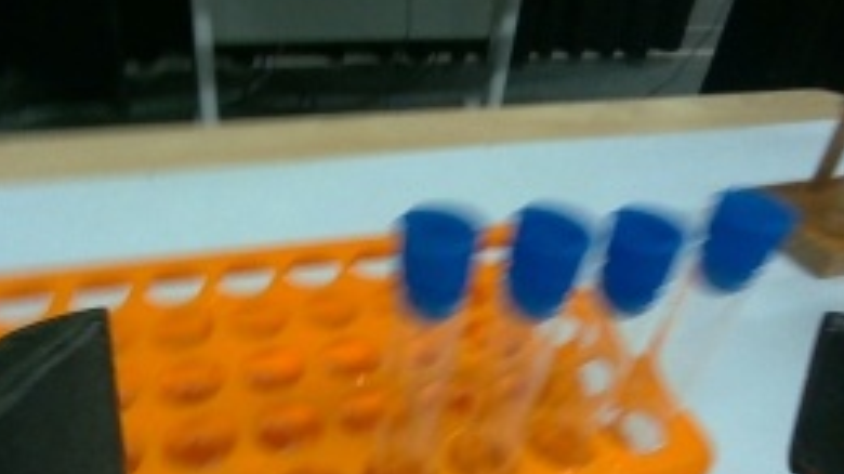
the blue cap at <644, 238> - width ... 1.2 cm.
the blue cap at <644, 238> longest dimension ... 2.2 cm.
